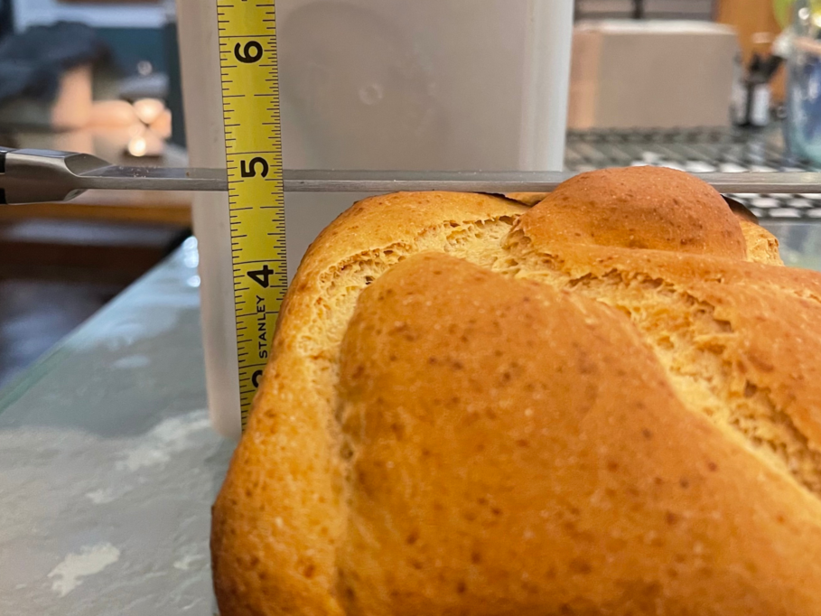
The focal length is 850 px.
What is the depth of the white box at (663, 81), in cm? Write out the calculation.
Opposite edges: (570, 74), (733, 74)
True size ≈ 11.2 cm
Apparent size = 733 − 570 = 163 px
Depth = focal length × true size / apparent size = 850 × 11.2 / 163 = 58.4 cm
